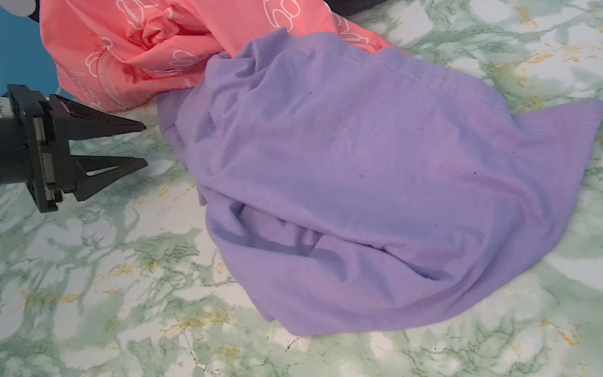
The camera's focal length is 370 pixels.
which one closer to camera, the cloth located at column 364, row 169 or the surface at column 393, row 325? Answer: the surface at column 393, row 325
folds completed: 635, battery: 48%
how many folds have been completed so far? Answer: 635 folds have been completed.
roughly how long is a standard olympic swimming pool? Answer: about 50 metres
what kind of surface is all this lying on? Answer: a green and white marble-patterned surface
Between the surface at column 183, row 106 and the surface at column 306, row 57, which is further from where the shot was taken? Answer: the surface at column 183, row 106
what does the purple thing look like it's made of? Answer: soft fabric
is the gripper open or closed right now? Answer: the gripper is open, with a gap between its two fingers.
